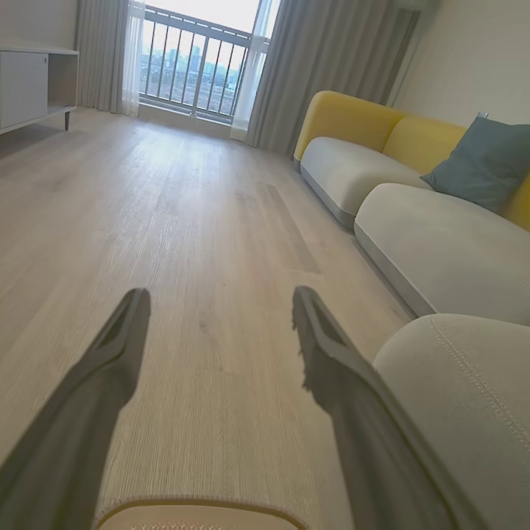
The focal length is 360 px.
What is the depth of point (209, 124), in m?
3.58
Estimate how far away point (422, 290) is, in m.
1.24
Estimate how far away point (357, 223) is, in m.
1.80
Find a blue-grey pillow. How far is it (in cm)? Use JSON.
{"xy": [489, 157], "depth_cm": 165.8}
